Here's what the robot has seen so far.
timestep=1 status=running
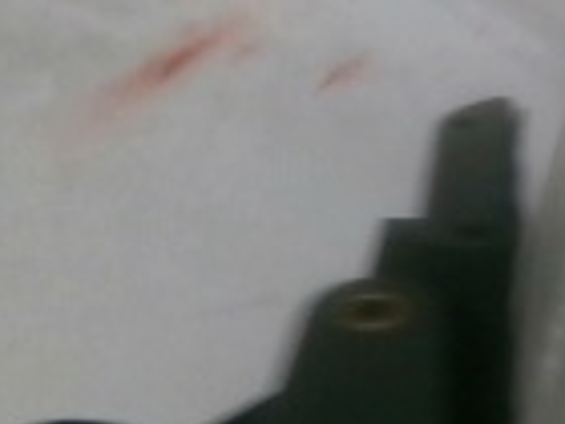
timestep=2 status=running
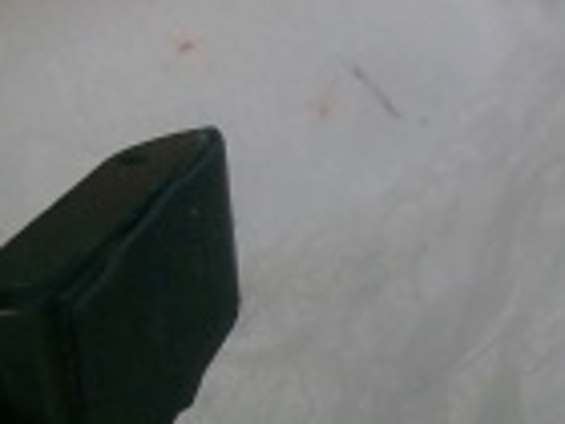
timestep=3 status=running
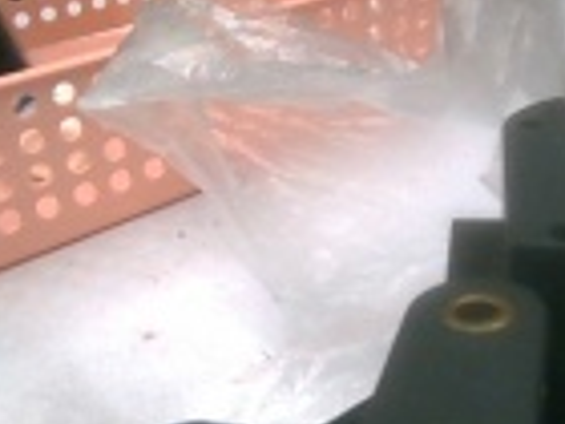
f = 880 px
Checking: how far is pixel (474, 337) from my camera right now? The depth is 67 mm.
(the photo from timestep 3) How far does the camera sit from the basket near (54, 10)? Roughly 556 mm from the viewpoint.
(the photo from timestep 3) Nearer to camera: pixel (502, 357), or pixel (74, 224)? Pixel (502, 357) is closer to the camera.
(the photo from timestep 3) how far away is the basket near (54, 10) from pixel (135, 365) Somewhere around 292 mm.
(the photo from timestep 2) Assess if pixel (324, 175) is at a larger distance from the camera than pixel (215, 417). yes
